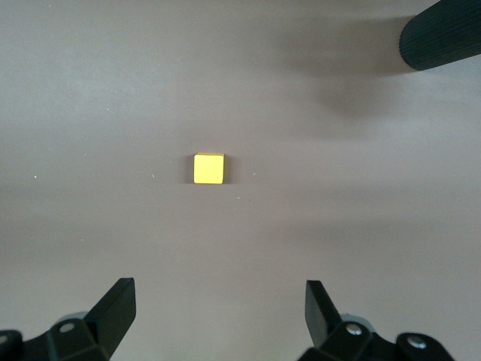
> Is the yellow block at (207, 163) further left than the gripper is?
Yes
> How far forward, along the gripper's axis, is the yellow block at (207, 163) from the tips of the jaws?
34.9 cm
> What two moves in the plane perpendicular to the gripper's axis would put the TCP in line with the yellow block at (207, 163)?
Left 4.6 cm, up 5.1 cm
